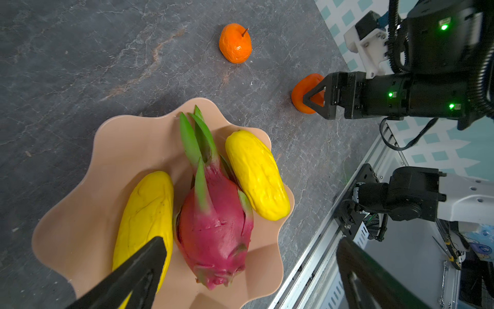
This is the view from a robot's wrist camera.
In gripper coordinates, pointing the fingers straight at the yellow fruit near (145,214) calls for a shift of 101 mm to the left and 43 mm down.
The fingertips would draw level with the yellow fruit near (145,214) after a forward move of 66 mm.
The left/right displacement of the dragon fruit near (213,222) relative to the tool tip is 33 mm to the left.
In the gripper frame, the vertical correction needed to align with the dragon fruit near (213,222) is 50 mm down.
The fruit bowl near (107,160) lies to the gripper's left.
